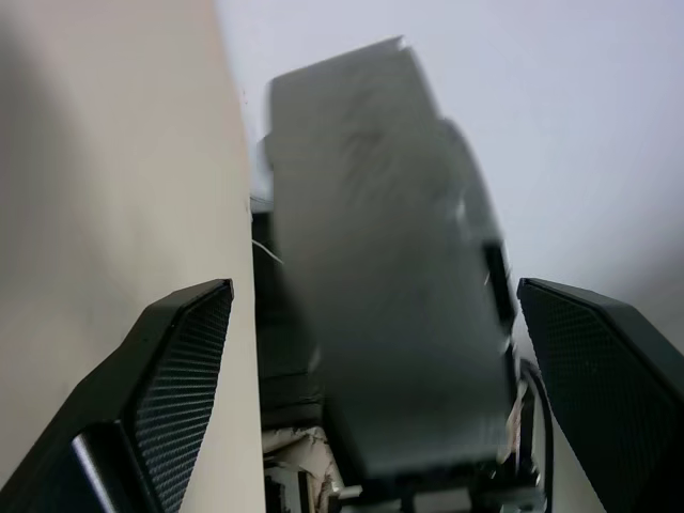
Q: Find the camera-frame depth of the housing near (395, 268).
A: Approximately 0.09 metres.
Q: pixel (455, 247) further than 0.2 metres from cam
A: no
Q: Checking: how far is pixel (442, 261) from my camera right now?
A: It's 0.09 metres away.
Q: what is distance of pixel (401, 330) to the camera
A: About 0.09 metres.
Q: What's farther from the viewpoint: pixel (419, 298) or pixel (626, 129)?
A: The more distant is pixel (626, 129).
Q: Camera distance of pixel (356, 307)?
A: Approximately 0.09 metres.
